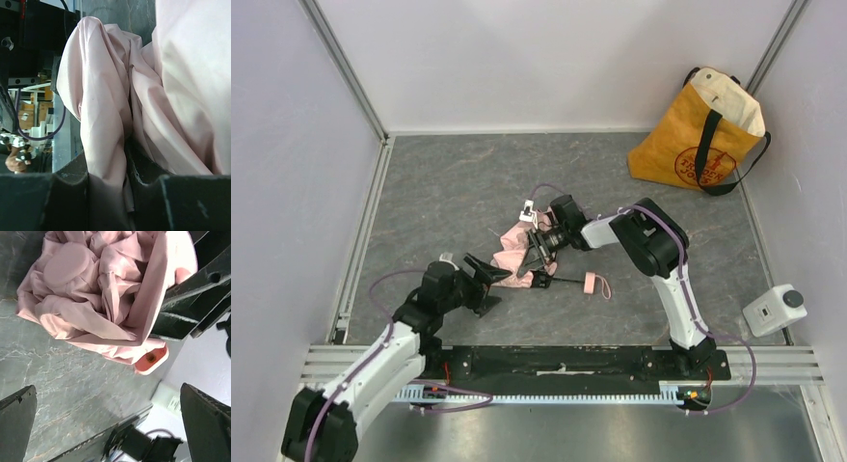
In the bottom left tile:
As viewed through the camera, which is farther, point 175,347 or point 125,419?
point 175,347

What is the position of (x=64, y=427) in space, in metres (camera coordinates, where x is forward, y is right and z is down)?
(0.267, -0.056, 0.088)

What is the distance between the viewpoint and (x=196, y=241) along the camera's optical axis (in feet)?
0.62

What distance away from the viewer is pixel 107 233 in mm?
118

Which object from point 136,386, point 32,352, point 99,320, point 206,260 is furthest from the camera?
point 136,386

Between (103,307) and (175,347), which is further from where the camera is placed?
(175,347)

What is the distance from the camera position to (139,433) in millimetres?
560

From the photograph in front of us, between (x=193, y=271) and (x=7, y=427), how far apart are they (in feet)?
0.49

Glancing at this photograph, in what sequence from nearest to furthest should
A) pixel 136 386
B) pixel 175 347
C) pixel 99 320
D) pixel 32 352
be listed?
pixel 99 320 < pixel 32 352 < pixel 136 386 < pixel 175 347

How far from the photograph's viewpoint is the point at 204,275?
175 mm

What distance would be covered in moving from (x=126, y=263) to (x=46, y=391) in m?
0.13

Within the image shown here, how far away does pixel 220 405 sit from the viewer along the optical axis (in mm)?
104

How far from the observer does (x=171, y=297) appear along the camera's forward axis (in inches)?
6.99

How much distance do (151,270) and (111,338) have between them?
0.129 feet

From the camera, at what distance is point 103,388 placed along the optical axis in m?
0.32

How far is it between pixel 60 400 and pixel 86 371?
39 millimetres

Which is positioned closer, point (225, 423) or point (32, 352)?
point (225, 423)

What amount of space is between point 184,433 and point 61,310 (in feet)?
2.68

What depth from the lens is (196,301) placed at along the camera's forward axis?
215 mm

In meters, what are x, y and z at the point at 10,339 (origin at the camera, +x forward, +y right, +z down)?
(0.140, -0.059, -0.004)

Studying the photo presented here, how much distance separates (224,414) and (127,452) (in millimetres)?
506

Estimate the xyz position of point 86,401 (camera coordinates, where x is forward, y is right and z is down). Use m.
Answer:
(0.291, -0.034, 0.065)

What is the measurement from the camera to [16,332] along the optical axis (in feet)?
0.46
